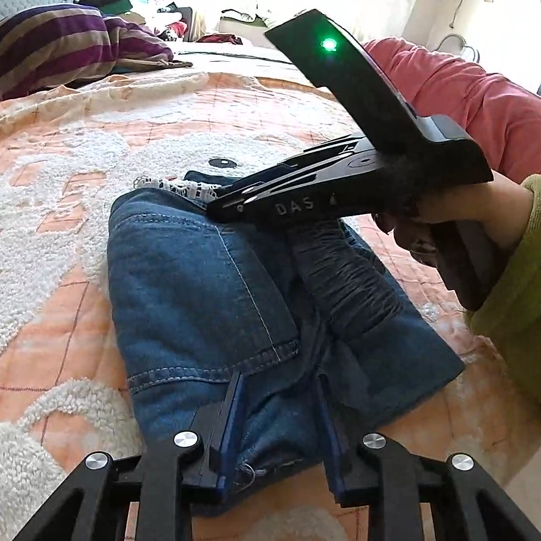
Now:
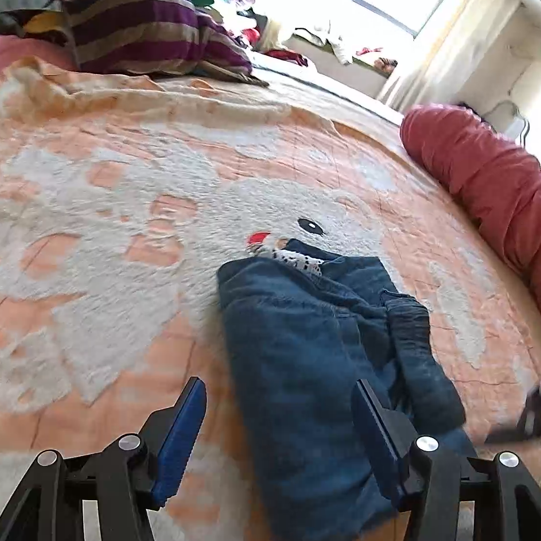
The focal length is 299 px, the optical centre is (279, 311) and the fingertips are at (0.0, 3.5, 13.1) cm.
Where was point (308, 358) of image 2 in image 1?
[183, 268]
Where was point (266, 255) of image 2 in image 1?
[151, 185]
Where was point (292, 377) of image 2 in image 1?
[163, 289]
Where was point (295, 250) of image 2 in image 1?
[190, 180]
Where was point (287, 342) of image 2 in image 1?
[160, 256]
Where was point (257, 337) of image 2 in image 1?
[126, 254]
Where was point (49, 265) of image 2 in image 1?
out of view
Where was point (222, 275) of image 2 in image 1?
[110, 216]
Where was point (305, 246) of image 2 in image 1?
[206, 177]
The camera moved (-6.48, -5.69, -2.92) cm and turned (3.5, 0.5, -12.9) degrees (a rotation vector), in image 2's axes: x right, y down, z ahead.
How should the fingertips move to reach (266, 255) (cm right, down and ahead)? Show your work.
Match in image 1: (151, 185)
Lens distortion: too large to triangulate
Depth by eye ≈ 21.9 cm
Right of the camera = (x - centre x) · depth / focal length = (266 - 279) · 21.9 / 299 = -1.0 cm
Down from the camera = (y - centre y) · depth / focal length = (255 - 311) · 21.9 / 299 = -4.1 cm
Offset = (right, down, depth) - fingertips = (-1.0, -4.1, 21.9) - (0.0, 3.5, 13.1) = (-1.0, -7.6, 8.8) cm
Between the fingers? no
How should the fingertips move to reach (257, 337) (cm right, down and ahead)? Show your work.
Match in image 1: (126, 254)
Lens distortion: too large to triangulate
Depth by eye ≈ 17.5 cm
Right of the camera = (x - centre x) · depth / focal length = (257 - 279) · 17.5 / 299 = -1.3 cm
Down from the camera = (y - centre y) · depth / focal length = (337 - 311) · 17.5 / 299 = 1.5 cm
Offset = (right, down, depth) - fingertips = (-1.3, 1.5, 17.5) - (0.0, 3.5, 13.1) = (-1.3, -2.0, 4.4) cm
Between the fingers? no
